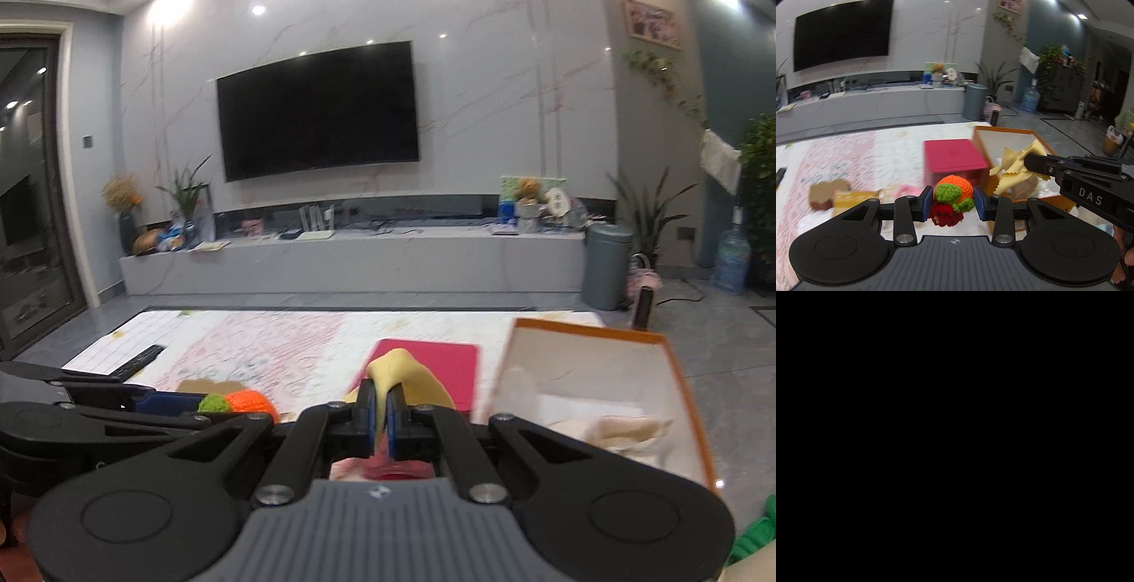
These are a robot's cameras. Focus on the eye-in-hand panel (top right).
Give me the depth of the counter located at 864,152.
(A) 50.5 cm
(B) 174.8 cm
(C) 93.9 cm
(D) 27.1 cm
A
Quick check: how far is the spot at pixel 1003,201 from the crochet orange toy located at 954,194?
(A) 6.6 cm
(B) 4.6 cm
B
How far back from the lens is the red box located at 952,156?
(A) 111.5 cm
(B) 34.3 cm
(C) 61.8 cm
(D) 19.0 cm
B
From where the camera is, is the crochet orange toy located at 954,194 the more distant one compared to the orange box located at 1009,138?
(A) Yes
(B) No
B
Length of the straight line joining the orange box located at 1009,138 and the spot at pixel 997,53?
(A) 200.1 cm
(B) 120.9 cm
A
